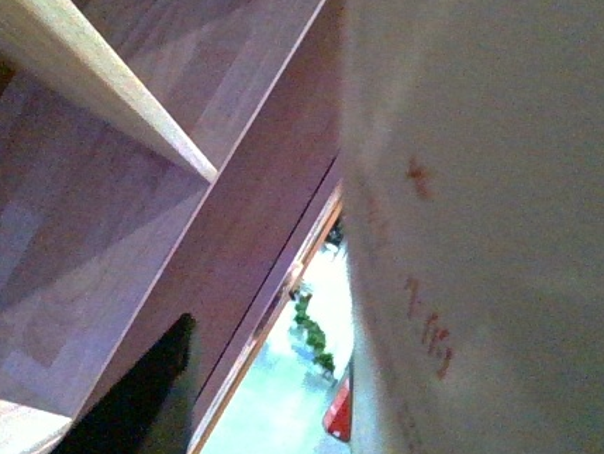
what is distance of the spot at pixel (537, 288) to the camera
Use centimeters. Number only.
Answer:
6.7
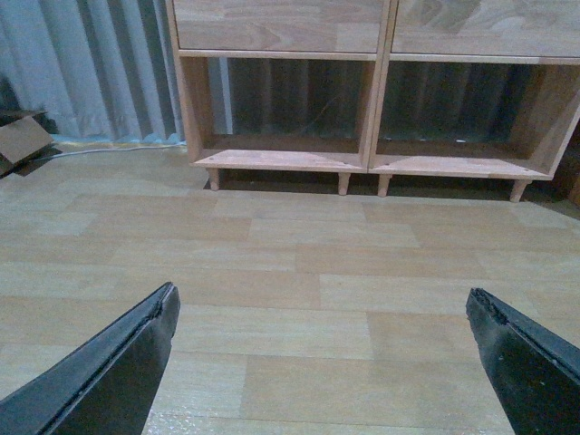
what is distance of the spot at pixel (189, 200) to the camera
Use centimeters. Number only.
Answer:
121.1
